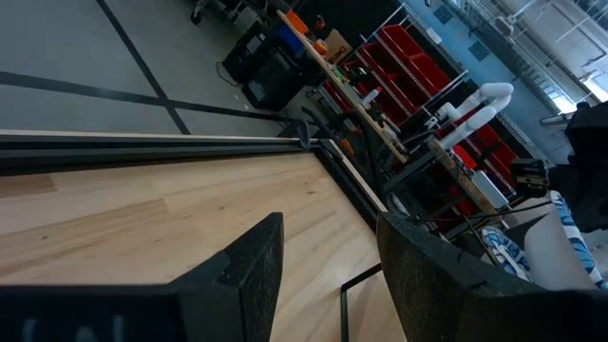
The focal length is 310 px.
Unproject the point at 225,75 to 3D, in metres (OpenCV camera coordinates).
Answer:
(-0.743, -0.913, 2.838)

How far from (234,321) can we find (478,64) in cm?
457.4

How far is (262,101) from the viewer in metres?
2.879

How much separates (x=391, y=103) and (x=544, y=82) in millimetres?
1774

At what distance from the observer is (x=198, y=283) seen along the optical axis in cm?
5.9

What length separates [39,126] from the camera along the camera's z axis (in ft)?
3.862

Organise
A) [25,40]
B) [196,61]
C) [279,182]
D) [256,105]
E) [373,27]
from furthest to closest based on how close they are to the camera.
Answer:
[373,27] > [256,105] > [196,61] > [25,40] > [279,182]

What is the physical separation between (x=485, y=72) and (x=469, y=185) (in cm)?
232.6

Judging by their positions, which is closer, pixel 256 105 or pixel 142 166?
pixel 142 166

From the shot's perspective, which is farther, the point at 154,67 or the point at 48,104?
the point at 154,67

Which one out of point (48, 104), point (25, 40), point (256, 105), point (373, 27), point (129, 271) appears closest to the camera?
point (129, 271)

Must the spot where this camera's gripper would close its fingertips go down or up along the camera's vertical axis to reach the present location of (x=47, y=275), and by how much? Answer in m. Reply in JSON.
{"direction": "down", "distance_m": 0.043}

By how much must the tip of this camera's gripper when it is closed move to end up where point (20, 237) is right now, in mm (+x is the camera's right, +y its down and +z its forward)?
(-188, 21, 80)

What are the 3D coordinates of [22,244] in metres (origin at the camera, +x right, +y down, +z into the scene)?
(-0.176, 0.044, 0.189)

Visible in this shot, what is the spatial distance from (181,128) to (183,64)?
82.3 cm

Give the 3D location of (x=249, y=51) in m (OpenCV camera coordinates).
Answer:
(-0.530, -1.148, 2.874)

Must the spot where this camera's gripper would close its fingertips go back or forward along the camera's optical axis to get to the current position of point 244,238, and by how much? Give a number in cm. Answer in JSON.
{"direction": "back", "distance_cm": 2.7}

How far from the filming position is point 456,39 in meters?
3.889

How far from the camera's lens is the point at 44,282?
18.4cm

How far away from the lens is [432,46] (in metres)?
3.828

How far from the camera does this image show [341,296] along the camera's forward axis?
400 millimetres

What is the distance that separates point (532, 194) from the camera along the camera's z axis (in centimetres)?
40.7

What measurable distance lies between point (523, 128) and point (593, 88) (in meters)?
0.774

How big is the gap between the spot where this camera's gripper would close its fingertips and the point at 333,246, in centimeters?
37.5

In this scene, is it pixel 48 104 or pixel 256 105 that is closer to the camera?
pixel 48 104

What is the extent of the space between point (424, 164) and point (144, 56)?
2.214 metres

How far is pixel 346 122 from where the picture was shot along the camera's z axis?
8.780 ft
